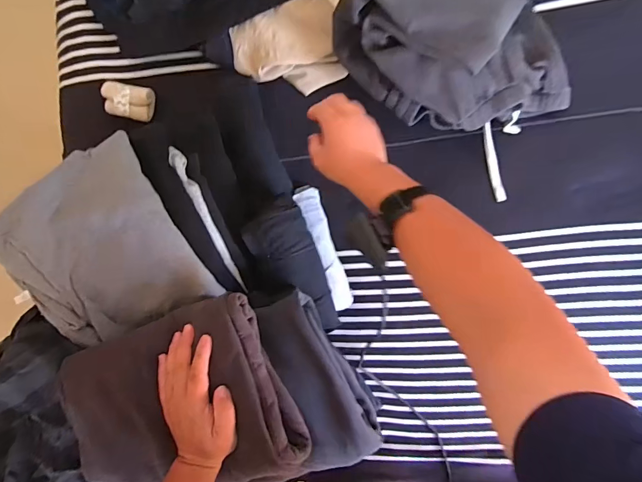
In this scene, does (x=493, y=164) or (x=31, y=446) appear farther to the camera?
(x=493, y=164)

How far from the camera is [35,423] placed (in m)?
0.469

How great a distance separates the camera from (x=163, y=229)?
50.7 centimetres

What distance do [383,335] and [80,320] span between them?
40.1 cm

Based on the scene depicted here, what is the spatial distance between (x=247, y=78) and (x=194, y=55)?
110 millimetres

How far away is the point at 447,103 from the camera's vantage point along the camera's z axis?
0.567m

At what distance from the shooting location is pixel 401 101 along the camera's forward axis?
593mm

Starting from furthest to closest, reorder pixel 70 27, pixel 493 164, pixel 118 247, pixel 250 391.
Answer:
pixel 70 27
pixel 493 164
pixel 118 247
pixel 250 391

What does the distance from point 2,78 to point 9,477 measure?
1.479m

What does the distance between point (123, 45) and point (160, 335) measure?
55.7 cm

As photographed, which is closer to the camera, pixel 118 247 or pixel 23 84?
pixel 118 247

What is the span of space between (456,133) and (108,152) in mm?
536

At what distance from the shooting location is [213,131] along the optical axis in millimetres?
599

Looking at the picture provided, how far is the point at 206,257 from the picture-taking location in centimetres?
53.3

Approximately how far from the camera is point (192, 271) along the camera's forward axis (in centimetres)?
52.4

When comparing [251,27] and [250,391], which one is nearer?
[250,391]

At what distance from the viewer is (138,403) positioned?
0.468 meters

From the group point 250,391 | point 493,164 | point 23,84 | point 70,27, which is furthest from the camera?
point 23,84

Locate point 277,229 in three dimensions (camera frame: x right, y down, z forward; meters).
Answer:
(-0.069, -0.017, 0.583)

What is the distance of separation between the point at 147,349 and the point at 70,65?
59.3 cm

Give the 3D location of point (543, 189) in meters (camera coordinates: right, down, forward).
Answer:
(0.379, -0.088, 0.683)

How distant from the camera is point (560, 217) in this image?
2.290ft

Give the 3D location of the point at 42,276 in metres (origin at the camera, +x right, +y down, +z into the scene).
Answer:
(-0.365, 0.047, 0.469)
